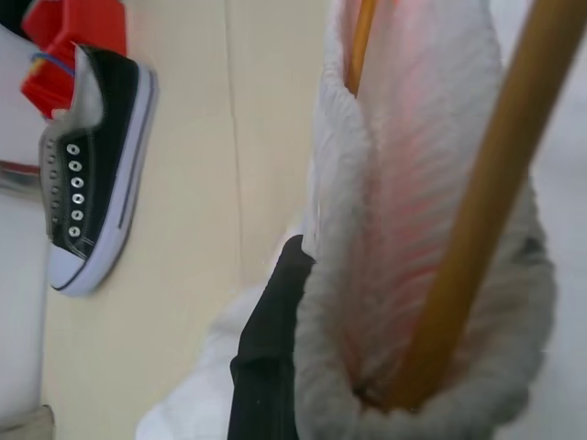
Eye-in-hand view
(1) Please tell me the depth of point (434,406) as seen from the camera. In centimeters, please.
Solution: 6.6 centimeters
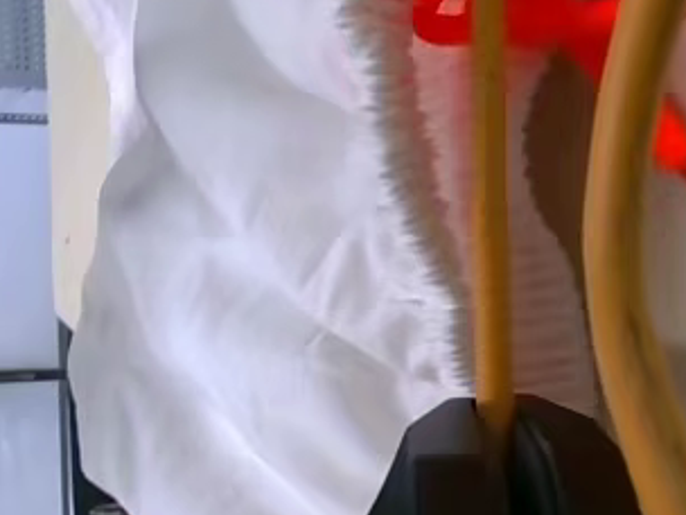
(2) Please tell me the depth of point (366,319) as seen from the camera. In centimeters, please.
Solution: 13.7 centimeters
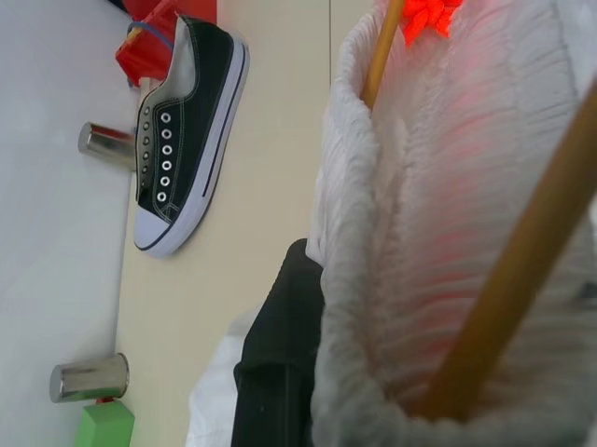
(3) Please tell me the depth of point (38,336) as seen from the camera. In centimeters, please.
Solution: 46.1 centimeters
